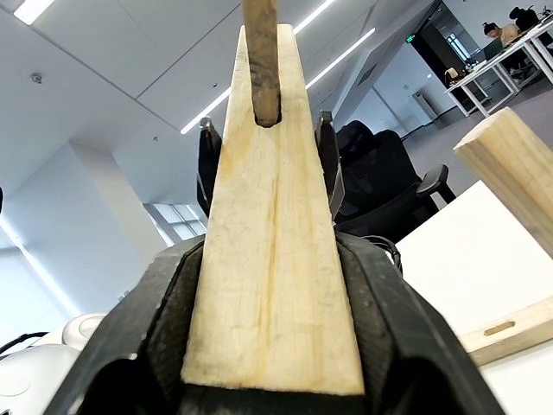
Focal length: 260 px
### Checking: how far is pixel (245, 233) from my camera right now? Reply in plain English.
Looking through the camera, pixel (245, 233) is about 0.080 m away.

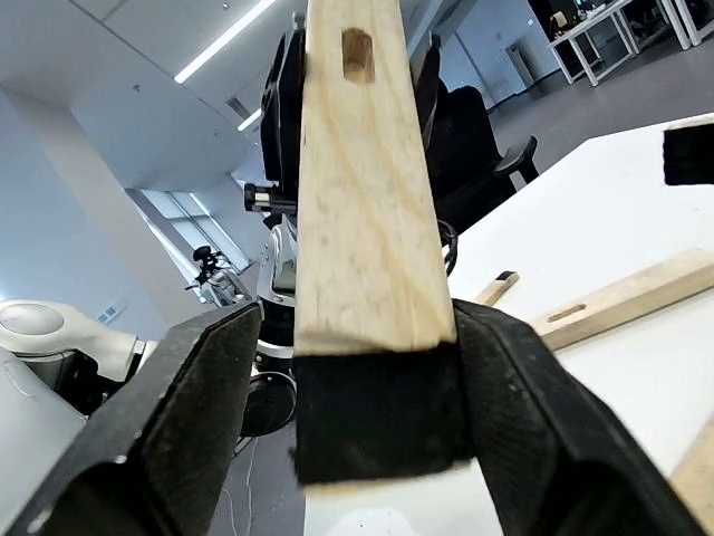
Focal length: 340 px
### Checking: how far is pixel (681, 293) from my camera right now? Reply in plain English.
Looking through the camera, pixel (681, 293) is about 0.254 m away.

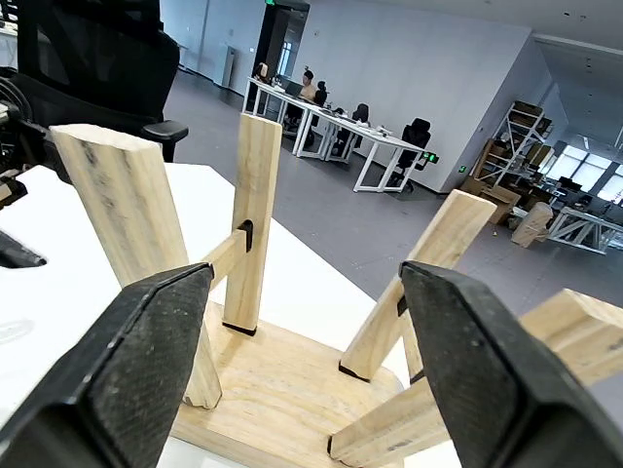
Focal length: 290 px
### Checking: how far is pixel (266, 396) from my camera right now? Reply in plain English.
Looking through the camera, pixel (266, 396) is about 0.253 m away.

